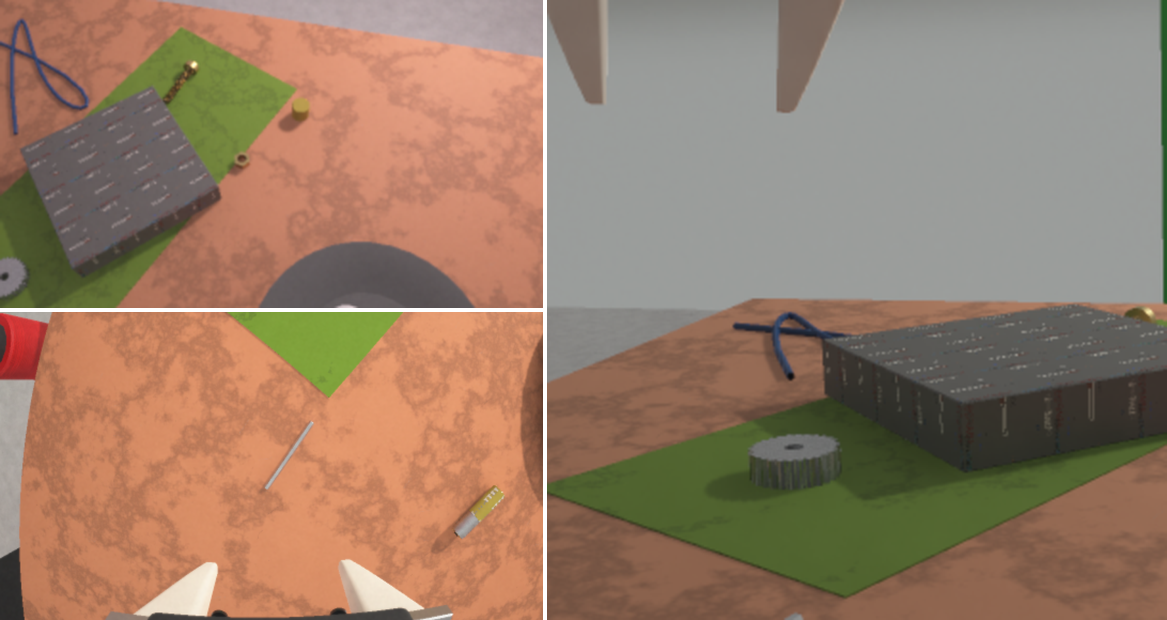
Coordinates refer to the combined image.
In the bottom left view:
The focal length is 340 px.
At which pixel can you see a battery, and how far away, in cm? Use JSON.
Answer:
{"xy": [478, 512], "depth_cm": 30.1}

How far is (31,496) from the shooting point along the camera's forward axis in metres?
0.375

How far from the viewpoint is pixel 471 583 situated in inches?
13.19

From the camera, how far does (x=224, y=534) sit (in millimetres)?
351

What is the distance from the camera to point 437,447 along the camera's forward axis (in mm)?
309

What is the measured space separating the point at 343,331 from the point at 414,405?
9.9 centimetres

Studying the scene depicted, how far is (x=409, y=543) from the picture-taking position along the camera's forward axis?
332 millimetres

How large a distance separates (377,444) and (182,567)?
0.249 m

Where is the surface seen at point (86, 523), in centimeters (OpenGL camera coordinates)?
(-22.8, -7.4, -37.0)

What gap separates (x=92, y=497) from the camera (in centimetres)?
36.2

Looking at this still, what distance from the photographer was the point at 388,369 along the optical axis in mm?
299

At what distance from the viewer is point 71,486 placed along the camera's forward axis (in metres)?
0.362

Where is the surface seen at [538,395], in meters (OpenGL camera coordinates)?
(0.292, 0.070, -0.284)
